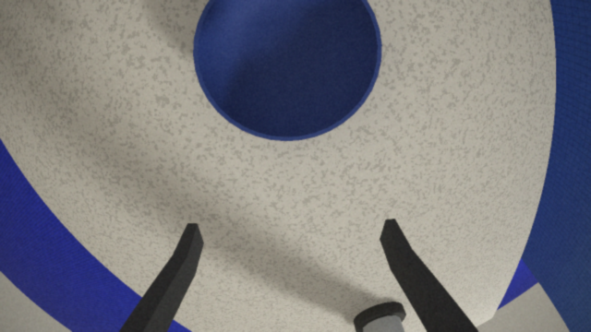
* **the point at <537, 68> lateral offset from jaws:** right by 26.8 cm
* **the point at <324, 35> forward distance from tips along the gripper's pointing direction:** 8.9 cm
* **measured fingertip distance to the point at <169, 85>:** 14.1 cm
* **the bowl at pixel <287, 64> camera depth:** 17.4 cm
